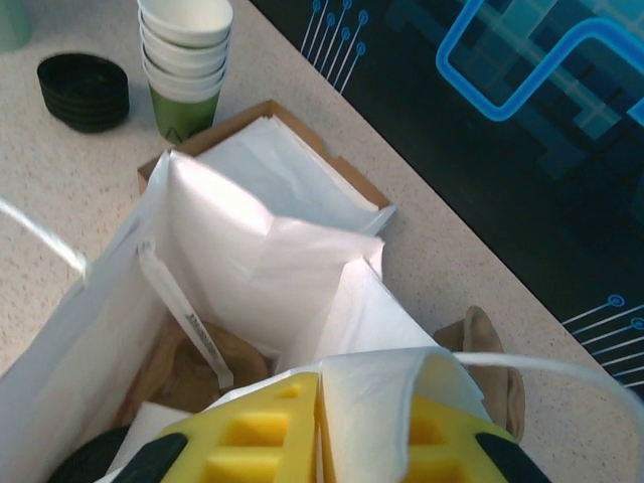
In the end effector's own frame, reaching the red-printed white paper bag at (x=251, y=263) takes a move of 4 cm left, 3 cm down and 12 cm forward.
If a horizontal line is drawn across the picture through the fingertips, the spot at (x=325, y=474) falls below it.
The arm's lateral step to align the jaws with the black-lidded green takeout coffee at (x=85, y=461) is 15 cm left.
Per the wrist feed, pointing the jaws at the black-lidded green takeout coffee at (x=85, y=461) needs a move down.
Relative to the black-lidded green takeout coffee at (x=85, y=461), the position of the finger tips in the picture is higher.
